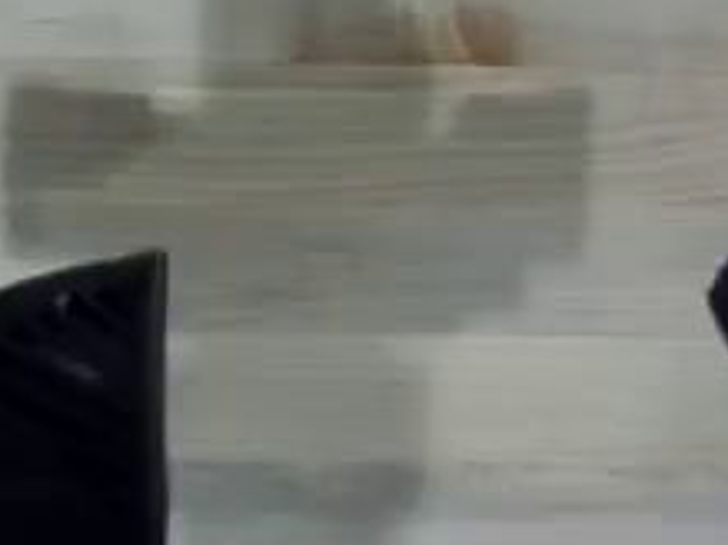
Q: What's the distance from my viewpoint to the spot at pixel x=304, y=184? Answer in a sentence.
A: It's roughly 16.1 inches from the lens.
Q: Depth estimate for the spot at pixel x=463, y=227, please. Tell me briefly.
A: 16.6 inches from the camera.
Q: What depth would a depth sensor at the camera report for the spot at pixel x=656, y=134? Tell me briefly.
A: About 16.8 inches from the camera.
